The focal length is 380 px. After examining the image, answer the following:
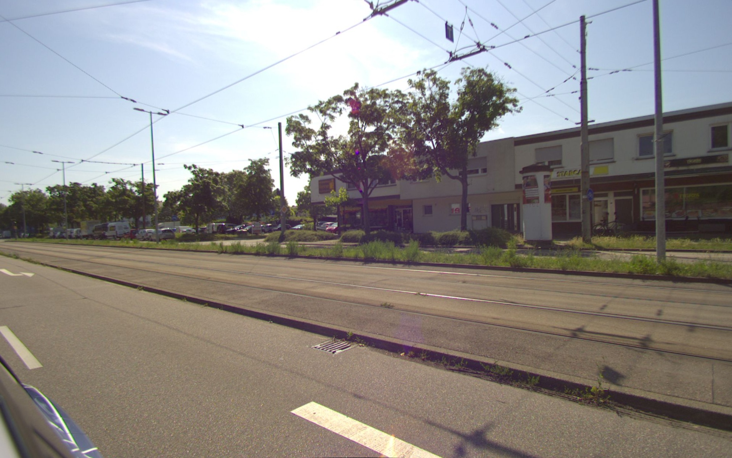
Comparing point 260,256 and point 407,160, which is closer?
point 260,256

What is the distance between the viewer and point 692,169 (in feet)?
68.8

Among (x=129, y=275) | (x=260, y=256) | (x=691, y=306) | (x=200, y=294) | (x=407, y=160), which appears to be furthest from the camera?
(x=407, y=160)

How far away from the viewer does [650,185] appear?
23851 millimetres

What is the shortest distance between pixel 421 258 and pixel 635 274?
19.4 ft

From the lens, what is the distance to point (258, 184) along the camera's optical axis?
47.5 m

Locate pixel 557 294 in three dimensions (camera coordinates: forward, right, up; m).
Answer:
(7.20, 3.74, -1.24)

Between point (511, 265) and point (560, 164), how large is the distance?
1854cm

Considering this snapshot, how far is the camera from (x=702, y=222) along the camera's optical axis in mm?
22270

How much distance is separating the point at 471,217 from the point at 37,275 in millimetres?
27572

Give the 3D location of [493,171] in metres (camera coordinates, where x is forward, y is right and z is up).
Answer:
(28.22, 9.90, 4.06)

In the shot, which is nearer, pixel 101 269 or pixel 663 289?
pixel 663 289

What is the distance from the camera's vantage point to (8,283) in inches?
466

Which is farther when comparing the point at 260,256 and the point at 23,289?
the point at 260,256

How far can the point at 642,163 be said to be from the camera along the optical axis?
73.7 ft

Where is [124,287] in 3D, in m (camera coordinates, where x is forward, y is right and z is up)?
(10.70, -6.63, -1.65)

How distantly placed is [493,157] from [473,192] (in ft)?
9.52

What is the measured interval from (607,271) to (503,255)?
10.7 feet

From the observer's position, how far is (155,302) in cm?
816

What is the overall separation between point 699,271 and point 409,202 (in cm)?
2792

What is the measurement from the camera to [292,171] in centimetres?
2713

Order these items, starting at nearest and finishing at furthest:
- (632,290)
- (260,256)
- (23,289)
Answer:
(632,290), (23,289), (260,256)

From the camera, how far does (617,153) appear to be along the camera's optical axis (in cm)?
2325
